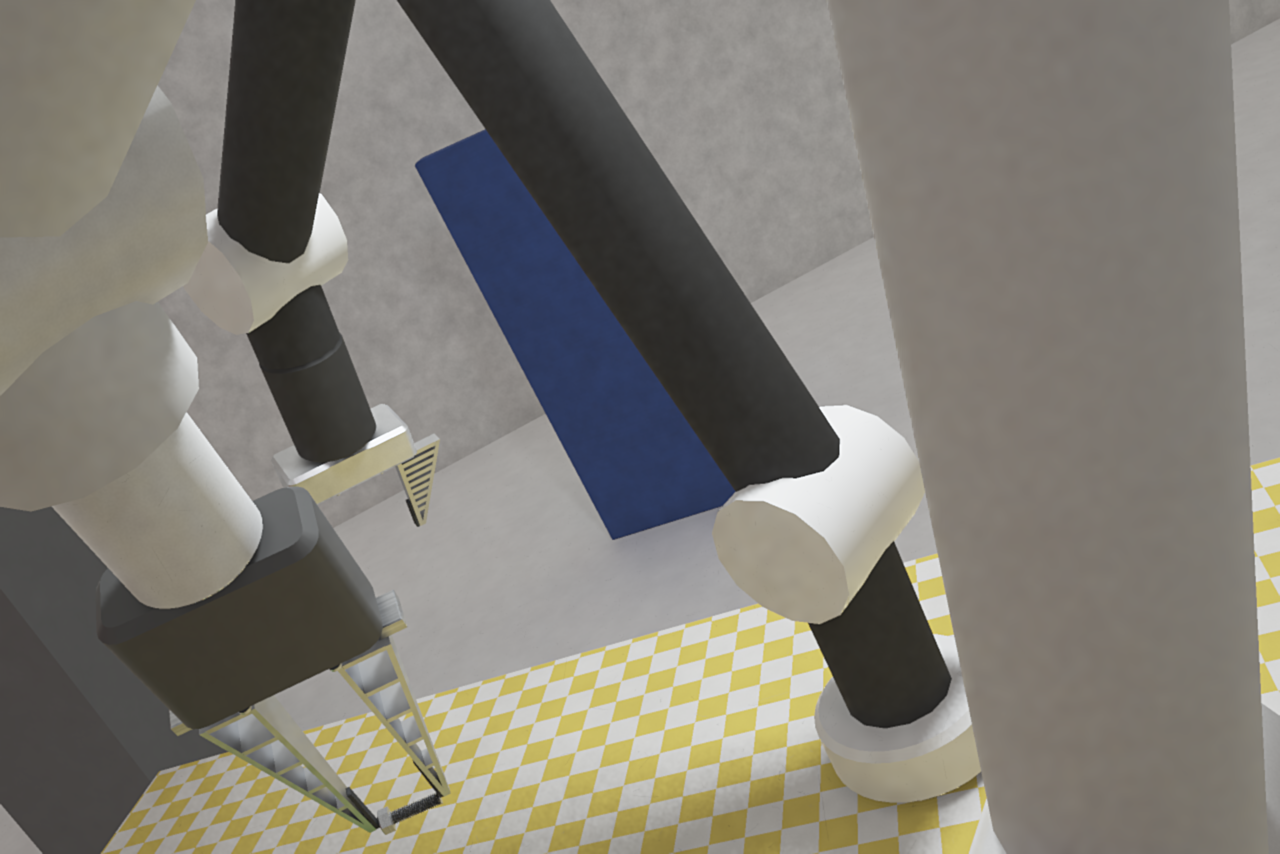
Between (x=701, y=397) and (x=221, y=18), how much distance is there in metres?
2.843

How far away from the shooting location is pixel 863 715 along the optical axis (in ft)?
1.995

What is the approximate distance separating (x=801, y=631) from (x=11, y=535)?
1.701 m

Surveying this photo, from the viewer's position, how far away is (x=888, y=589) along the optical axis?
57.4 centimetres

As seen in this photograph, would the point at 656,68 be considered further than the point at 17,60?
Yes

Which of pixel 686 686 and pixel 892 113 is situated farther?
pixel 686 686

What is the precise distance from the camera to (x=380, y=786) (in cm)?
82.5

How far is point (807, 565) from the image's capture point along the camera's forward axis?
0.547 metres

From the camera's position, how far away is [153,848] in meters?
0.885

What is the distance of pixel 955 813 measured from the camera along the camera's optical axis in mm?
582

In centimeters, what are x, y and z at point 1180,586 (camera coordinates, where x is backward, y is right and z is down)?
(-24.1, 11.0, 3.2)

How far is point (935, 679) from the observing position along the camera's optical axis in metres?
0.599

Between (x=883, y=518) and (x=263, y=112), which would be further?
(x=263, y=112)

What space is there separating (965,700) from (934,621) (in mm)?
126

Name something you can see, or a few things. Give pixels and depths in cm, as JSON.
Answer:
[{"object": "bolt", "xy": [404, 812], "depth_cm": 50.5}]

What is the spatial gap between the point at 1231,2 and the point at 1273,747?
3990 millimetres

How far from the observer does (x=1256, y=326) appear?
7.230 ft

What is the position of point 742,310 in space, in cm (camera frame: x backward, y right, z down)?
(-54.3, 4.7, -5.3)
